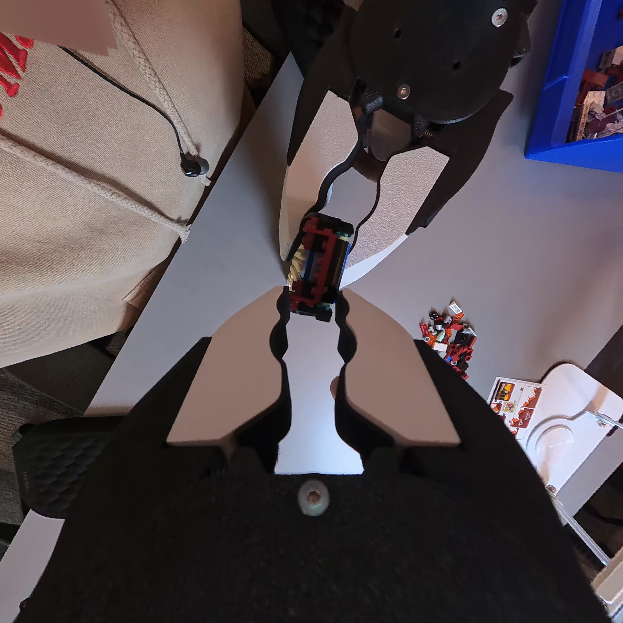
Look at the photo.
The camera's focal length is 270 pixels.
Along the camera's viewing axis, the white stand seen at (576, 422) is 40.7 centimetres out.
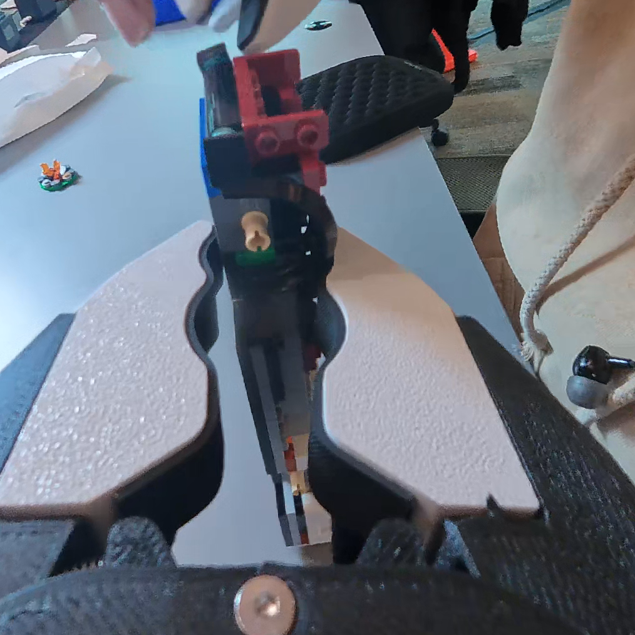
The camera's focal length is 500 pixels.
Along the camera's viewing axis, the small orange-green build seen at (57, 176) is 40.7 centimetres out.
